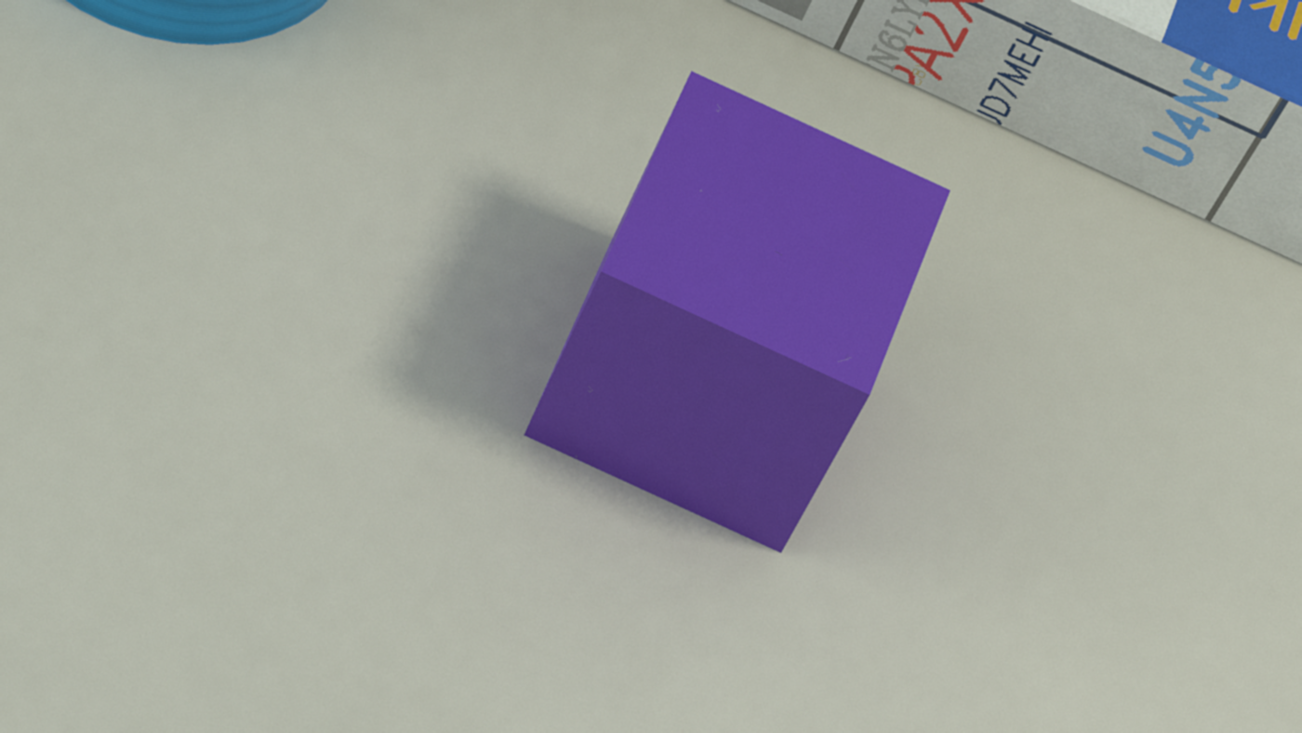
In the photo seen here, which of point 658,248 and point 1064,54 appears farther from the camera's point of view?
point 1064,54

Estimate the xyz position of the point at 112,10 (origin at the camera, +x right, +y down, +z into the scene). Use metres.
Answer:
(-0.094, -0.062, 0.894)

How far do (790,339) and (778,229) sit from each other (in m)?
0.022

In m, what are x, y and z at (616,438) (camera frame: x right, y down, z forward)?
(-0.006, 0.012, 0.865)

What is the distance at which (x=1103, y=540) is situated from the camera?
2.936 feet

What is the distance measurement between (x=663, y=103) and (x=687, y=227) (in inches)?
3.23

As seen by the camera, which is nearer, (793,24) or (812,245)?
(812,245)

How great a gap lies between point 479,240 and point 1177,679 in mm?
142

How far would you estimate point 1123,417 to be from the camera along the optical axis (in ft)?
2.993

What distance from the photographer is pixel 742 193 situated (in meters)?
0.853

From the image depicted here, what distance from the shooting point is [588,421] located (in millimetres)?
864

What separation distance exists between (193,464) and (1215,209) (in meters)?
0.206

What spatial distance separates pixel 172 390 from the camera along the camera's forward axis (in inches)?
33.73

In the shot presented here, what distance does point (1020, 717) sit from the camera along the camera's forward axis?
2.848 ft

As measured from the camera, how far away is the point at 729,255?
0.844 m

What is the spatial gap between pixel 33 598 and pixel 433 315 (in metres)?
0.095

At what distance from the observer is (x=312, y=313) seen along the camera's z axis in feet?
2.868

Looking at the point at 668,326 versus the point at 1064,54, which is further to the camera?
the point at 1064,54

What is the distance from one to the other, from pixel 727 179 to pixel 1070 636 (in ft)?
0.332

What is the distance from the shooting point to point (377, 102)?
905 mm

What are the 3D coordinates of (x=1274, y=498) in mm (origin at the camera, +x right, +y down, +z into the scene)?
(111, 23, 911)
